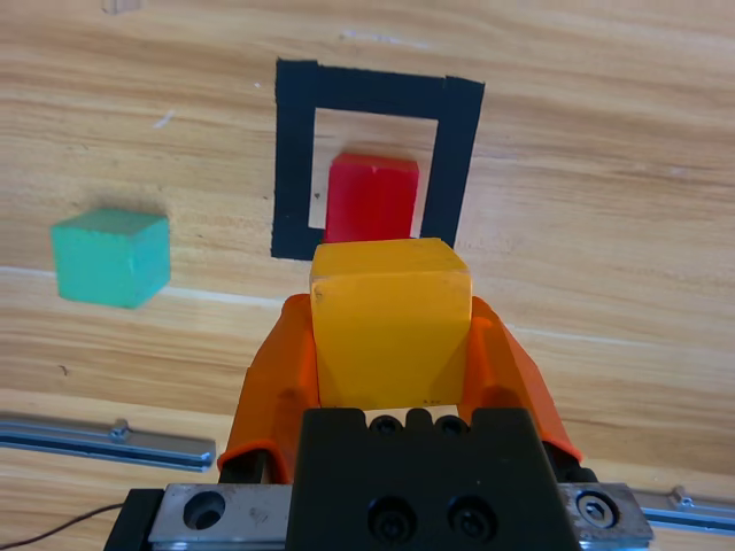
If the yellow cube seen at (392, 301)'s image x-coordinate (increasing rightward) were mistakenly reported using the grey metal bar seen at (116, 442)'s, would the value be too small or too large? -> Too small
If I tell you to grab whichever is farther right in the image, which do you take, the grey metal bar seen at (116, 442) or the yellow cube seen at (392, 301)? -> The yellow cube
